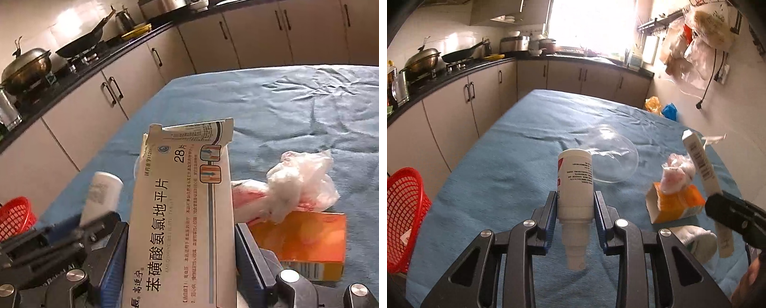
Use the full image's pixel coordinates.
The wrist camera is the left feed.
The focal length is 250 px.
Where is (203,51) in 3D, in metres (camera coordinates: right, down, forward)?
(0.105, -0.713, 1.614)

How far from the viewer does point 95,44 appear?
1.274m

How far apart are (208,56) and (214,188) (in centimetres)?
165.7

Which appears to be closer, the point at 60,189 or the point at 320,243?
the point at 320,243

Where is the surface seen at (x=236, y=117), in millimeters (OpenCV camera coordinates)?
(70, -55, 359)

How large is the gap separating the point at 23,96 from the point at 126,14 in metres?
1.080

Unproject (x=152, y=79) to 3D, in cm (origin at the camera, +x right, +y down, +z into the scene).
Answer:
(-21.7, -44.3, 139.7)

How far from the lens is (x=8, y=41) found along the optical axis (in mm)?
1068

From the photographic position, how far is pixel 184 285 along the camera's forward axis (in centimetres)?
9.4

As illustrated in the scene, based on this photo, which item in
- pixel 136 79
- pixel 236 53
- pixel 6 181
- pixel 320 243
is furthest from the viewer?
pixel 236 53

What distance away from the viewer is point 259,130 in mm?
314

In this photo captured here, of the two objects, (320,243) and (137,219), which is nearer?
(137,219)

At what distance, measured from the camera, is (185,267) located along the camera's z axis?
0.327 feet

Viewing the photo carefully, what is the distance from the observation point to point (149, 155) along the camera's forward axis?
14.0cm

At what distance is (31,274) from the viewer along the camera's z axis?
10.5 centimetres

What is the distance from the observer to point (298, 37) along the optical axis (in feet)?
4.044

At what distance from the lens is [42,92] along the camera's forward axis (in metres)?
1.027

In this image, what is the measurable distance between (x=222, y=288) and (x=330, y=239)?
0.098 meters

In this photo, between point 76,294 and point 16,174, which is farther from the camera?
point 16,174

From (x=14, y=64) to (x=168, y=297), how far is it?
50.98 inches

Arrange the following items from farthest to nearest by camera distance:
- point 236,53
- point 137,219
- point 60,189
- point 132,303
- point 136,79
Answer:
point 236,53
point 136,79
point 60,189
point 137,219
point 132,303

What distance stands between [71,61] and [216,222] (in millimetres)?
1543

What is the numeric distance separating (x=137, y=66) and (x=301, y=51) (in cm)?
97.6
